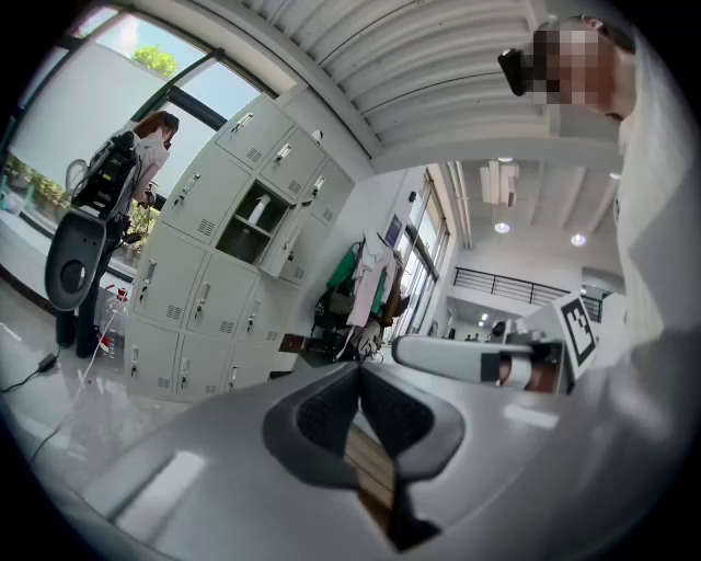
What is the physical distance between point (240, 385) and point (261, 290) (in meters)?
0.674

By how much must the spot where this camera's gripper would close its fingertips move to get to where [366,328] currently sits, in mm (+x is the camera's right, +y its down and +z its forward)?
(149, 478, 1683)

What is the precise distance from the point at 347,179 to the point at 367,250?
65.8 cm

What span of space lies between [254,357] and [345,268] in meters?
1.066

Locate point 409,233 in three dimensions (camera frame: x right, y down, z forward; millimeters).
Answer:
(950, -782, 2628)

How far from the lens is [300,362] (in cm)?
145.9

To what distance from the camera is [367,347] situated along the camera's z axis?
5.903 feet

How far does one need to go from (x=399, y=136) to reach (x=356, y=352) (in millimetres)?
2374

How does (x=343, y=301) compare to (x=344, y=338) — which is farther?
(x=344, y=338)

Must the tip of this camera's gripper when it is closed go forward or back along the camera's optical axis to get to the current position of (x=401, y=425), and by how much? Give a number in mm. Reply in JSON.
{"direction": "back", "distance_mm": 45}

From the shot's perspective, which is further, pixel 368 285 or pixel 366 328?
pixel 366 328

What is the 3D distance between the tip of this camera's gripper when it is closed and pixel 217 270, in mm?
901

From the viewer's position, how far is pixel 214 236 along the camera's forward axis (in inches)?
25.46

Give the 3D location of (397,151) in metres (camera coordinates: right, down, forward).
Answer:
(0.454, -1.309, 1.397)

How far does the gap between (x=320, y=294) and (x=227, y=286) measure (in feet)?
2.962

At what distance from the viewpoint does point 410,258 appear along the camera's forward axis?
2.793 m

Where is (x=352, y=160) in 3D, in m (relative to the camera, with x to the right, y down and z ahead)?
(-0.002, -1.211, 1.449)

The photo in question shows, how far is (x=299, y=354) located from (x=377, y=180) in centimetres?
211.1

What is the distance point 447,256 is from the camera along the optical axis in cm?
359.9

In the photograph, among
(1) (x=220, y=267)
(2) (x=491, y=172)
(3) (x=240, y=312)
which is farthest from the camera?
(2) (x=491, y=172)

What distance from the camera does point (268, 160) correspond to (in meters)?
0.724

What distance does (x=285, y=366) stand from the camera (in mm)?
1451

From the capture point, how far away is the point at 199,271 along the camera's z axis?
24.82 inches

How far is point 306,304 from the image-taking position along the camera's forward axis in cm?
148.2

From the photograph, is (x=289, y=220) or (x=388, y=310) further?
(x=388, y=310)

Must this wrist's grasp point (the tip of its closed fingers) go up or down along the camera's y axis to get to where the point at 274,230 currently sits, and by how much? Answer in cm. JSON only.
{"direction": "up", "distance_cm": 34.8}

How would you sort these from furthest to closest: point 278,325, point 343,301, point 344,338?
1. point 344,338
2. point 343,301
3. point 278,325
